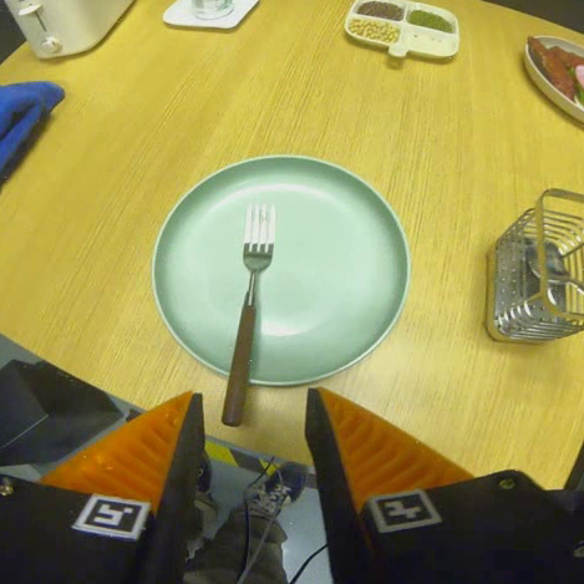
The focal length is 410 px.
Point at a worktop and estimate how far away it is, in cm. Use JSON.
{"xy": [136, 135], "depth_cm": 44.5}
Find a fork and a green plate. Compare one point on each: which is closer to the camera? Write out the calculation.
Fork: at (245, 321), depth ≈ 29.3 cm
Green plate: at (335, 272), depth ≈ 33.5 cm
Depths: 29.3 < 33.5
Closer to the camera: fork
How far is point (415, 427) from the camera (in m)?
0.263
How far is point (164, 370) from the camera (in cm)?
31.5
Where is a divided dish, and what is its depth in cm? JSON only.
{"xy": [402, 26], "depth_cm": 46.8}
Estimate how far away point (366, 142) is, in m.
0.399
